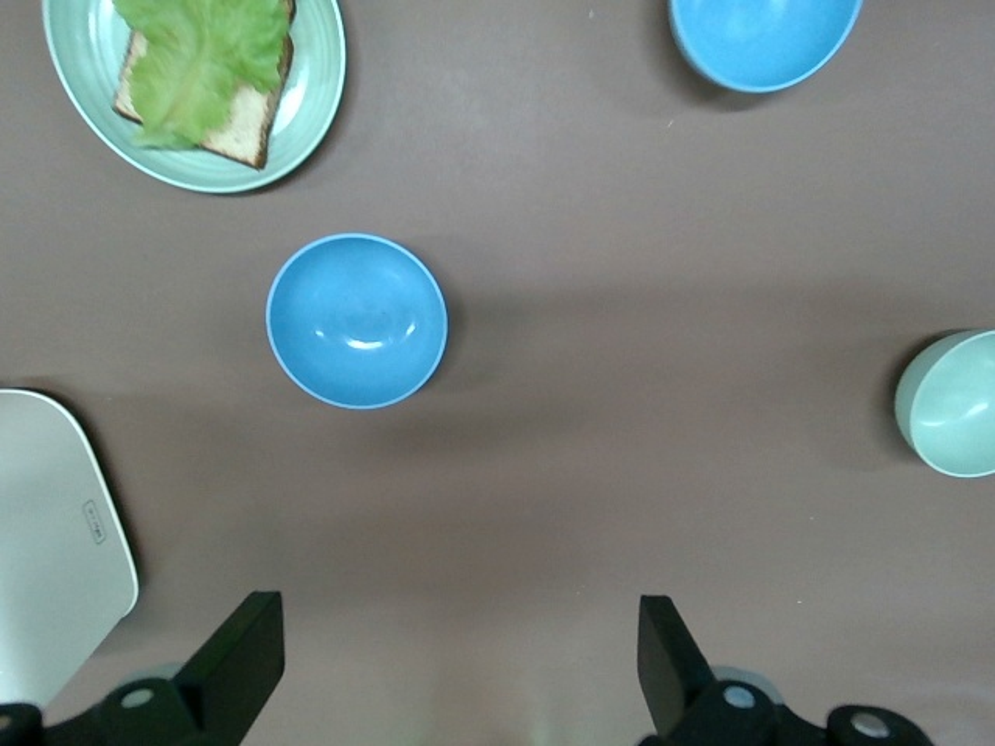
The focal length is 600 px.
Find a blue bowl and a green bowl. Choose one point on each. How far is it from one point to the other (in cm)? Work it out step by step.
Blue bowl: pixel (358, 320), depth ~ 48.3 cm
Green bowl: pixel (952, 404), depth ~ 56.0 cm
Offset in the image plane ~ 54.2 cm
Depth offset = 56.0 - 48.3 = 7.7 cm
Total distance = sqrt(offset in the image plane**2 + depth offset**2) = sqrt(54.2**2 + 7.7**2) = 54.7 cm
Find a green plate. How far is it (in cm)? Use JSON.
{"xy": [321, 87], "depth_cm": 44.1}
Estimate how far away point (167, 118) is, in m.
0.421
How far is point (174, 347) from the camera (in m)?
0.498
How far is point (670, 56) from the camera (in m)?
0.460
